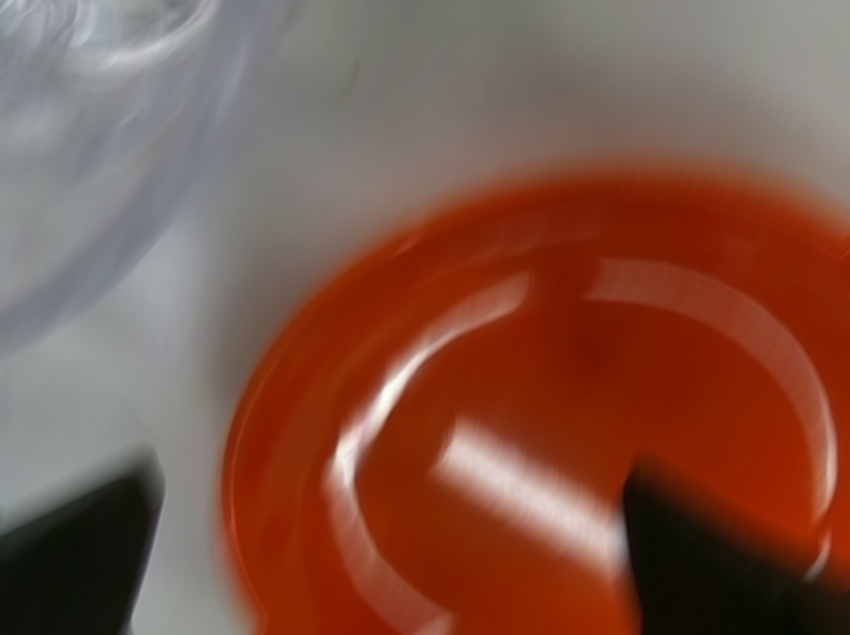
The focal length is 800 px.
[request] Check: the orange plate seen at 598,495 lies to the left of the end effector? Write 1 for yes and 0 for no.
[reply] 0
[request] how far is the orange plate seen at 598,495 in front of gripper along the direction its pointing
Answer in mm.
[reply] 13
